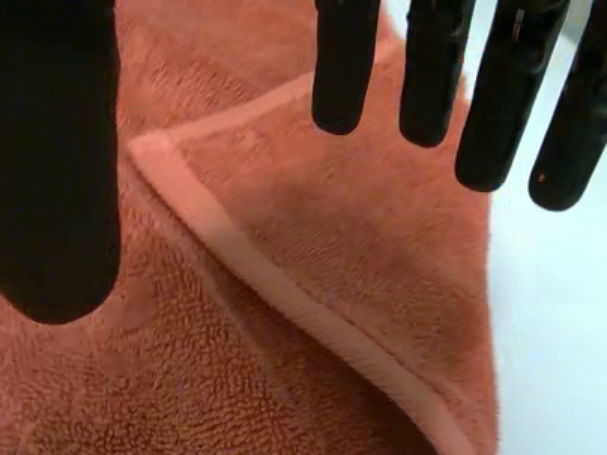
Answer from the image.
Depth check: is the spot at pixel (510, 320) in front of the spot at pixel (571, 216) from the camera's point of view? Write 1 for yes and 0 for no.

1

Depth check: is the spot at pixel (589, 225) in front of the spot at pixel (598, 386) from the camera's point of view? Write 1 for yes and 0 for no.

0

Depth check: is the spot at pixel (543, 407) in front of the spot at pixel (535, 280) from the camera's point of view? Write 1 for yes and 0 for no.

1

How far is the spot at pixel (589, 225) from the spot at pixel (510, 320)? In inches, please.

4.7

Quick one: depth of the spot at pixel (595, 227)? In inches, please.

12.5

I need the actual distance from the spot at pixel (598, 386) to the spot at pixel (595, 227), not the on-screen one. In inches, please.

4.7

Estimate the distance that separates the spot at pixel (543, 407) and the spot at pixel (535, 280). In inches, please.

2.7

